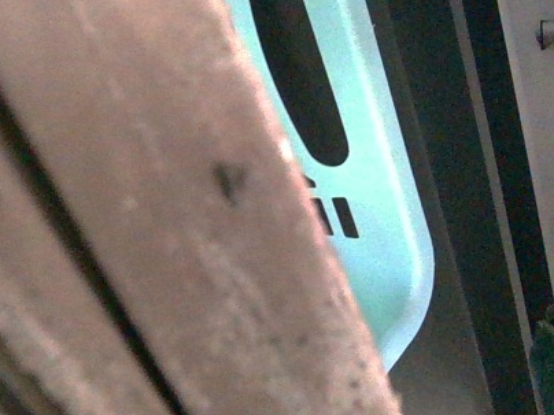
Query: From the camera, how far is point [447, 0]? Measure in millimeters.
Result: 549 millimeters
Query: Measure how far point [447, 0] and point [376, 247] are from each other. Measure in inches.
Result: 14.4 inches
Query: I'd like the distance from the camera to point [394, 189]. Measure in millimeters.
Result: 264 millimeters
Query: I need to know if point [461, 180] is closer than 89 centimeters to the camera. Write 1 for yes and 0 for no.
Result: 1
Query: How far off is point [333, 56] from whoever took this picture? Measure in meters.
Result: 0.245 meters
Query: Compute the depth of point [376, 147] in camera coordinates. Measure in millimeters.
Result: 256 millimeters
